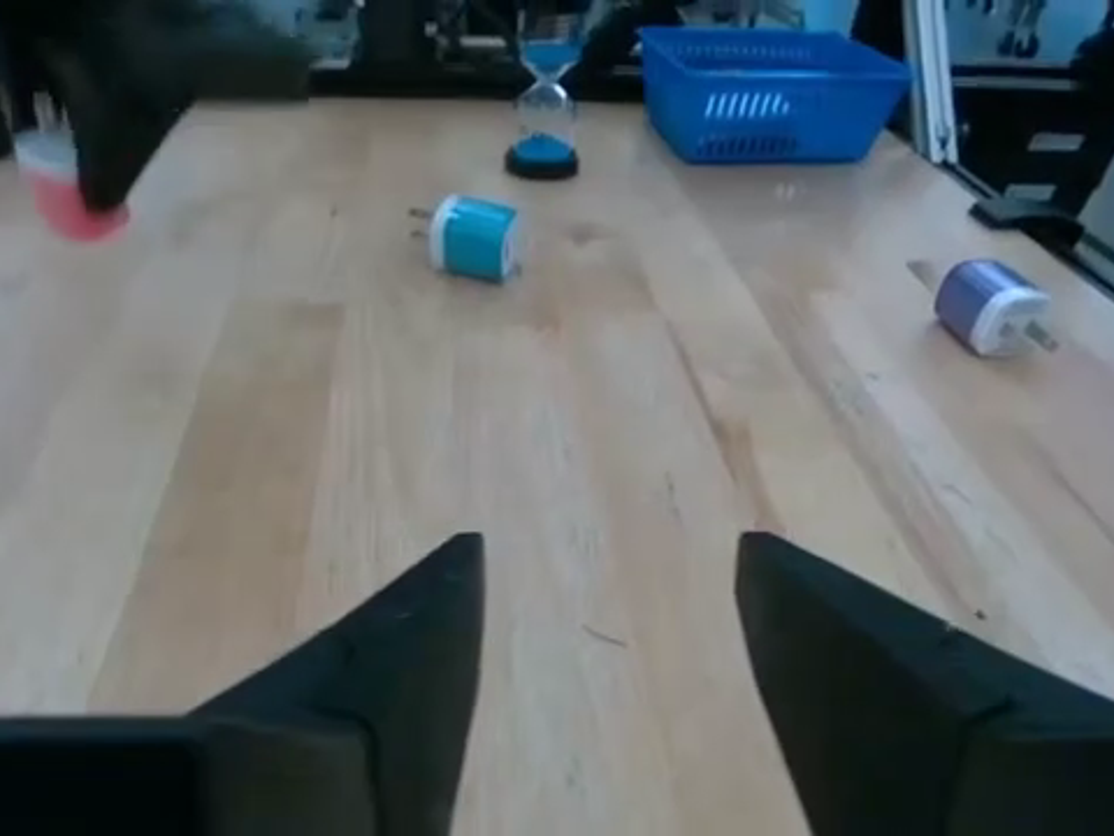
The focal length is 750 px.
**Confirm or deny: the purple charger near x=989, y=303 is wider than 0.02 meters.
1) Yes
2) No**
1) Yes

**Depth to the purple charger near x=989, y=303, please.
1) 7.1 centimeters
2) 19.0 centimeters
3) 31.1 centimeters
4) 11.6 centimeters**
3) 31.1 centimeters

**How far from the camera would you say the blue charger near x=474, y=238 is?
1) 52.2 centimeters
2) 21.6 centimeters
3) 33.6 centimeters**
3) 33.6 centimeters

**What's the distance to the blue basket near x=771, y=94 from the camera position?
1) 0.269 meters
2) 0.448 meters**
2) 0.448 meters

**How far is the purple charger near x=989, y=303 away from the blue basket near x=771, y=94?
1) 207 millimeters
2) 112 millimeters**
1) 207 millimeters

